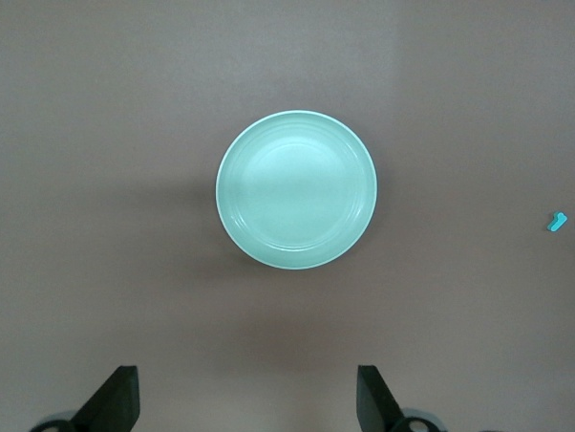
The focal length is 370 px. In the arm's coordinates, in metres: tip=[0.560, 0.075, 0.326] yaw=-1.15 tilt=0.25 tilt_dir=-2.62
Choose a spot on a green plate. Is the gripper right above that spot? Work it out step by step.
Green plate: at (297, 189)
Going straight down, the gripper lands at: (256, 198)
Error right in the picture ≈ 0.052 m
Error up in the picture ≈ 0.009 m
Picture right, in the arm's axes = (cos(yaw), sin(yaw)) = (cos(-1.15), sin(-1.15)) = (0.408, -0.913)
Picture up, in the arm's axes = (-sin(yaw), cos(yaw)) = (0.913, 0.408)
Move = error right · picture right + error up · picture up = 0.052 · (0.408, -0.913) + 0.009 · (0.913, 0.408) = (0.029, -0.044) m
Goal = tip + move = (0.560, 0.075) + (0.029, -0.044) = (0.589, 0.031) m
Distance to move = √(0.029² + (-0.044)²) = 0.053 m
Lined up (within 0.02 m)? 0.053 ≥ 0.02, so no
